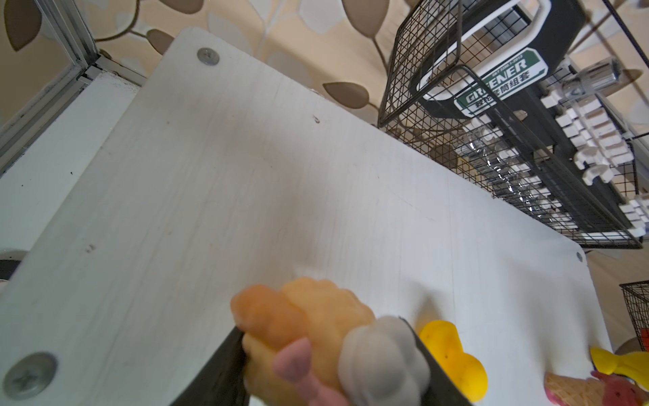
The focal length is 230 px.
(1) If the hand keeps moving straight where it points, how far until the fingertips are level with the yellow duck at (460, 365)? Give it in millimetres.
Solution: 14 mm
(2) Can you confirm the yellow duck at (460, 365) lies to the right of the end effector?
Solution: yes
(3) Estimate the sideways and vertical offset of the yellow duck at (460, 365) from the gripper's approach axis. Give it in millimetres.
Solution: 79 mm to the right and 49 mm down
